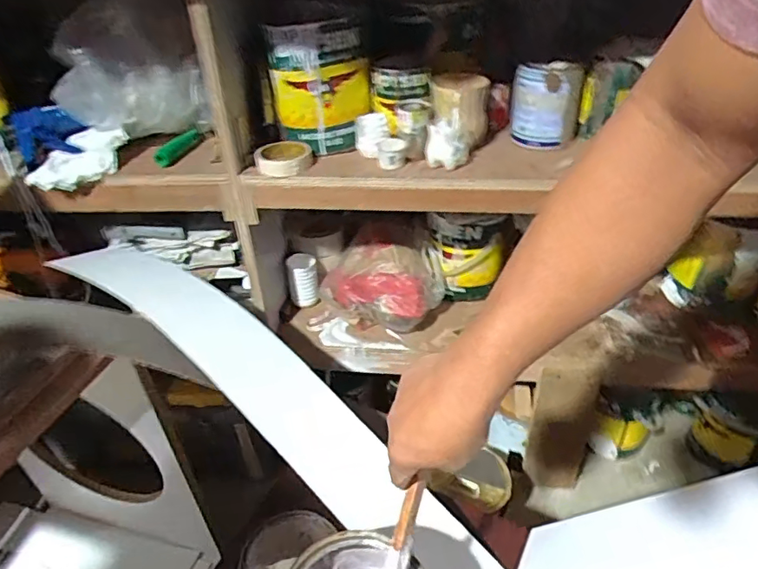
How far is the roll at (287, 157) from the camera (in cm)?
88.6
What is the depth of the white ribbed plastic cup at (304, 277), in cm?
112.8
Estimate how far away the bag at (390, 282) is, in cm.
106.9
